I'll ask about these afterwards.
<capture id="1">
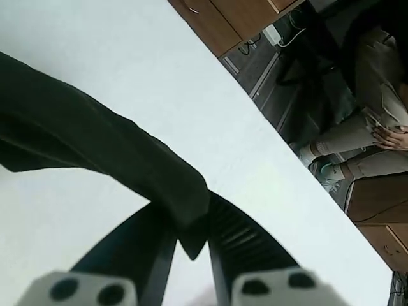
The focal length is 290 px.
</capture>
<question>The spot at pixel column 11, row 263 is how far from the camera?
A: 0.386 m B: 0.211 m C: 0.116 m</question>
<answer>B</answer>
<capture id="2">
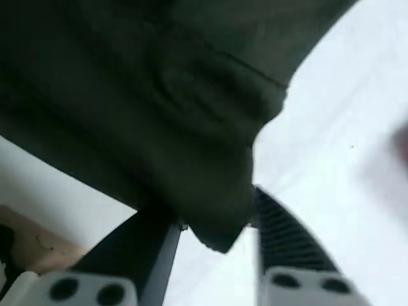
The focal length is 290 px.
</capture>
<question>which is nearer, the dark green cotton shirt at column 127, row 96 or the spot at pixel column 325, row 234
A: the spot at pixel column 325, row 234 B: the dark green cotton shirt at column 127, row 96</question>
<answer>B</answer>
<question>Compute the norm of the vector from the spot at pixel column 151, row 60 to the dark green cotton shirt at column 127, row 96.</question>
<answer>0.017 m</answer>
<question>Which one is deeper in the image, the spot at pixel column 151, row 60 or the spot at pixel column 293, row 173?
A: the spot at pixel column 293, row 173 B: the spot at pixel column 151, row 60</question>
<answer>A</answer>
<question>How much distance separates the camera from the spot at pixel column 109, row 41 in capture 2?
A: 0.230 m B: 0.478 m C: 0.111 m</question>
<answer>C</answer>
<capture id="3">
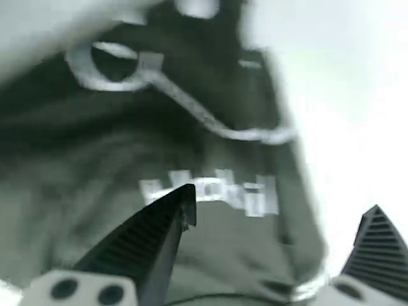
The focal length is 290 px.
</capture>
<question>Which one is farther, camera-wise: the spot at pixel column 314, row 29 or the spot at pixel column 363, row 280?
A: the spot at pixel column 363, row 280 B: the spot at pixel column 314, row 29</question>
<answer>B</answer>
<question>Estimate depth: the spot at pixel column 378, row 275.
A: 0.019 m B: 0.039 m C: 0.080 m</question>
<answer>C</answer>
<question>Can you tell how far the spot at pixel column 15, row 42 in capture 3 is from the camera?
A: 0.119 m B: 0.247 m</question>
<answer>A</answer>
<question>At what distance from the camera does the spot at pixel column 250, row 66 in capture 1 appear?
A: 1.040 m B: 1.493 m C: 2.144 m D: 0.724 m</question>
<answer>B</answer>
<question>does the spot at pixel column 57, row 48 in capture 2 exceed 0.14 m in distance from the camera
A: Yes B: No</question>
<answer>B</answer>
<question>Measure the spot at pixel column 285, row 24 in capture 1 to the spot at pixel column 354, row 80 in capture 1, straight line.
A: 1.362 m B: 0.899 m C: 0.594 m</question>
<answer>C</answer>
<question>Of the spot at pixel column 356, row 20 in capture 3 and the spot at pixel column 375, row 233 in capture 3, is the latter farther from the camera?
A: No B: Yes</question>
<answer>A</answer>
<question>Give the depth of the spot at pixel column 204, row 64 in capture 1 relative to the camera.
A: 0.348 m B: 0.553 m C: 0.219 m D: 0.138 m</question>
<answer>A</answer>
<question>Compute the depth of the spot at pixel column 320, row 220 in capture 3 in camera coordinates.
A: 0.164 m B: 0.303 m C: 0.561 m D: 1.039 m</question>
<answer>A</answer>
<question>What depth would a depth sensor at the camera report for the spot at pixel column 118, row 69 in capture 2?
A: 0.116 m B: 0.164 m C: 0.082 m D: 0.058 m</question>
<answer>A</answer>
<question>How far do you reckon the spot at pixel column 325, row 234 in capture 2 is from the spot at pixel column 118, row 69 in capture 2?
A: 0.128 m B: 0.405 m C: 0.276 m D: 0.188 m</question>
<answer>A</answer>
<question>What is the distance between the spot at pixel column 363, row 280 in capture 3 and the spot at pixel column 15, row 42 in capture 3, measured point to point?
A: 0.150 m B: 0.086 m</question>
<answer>A</answer>
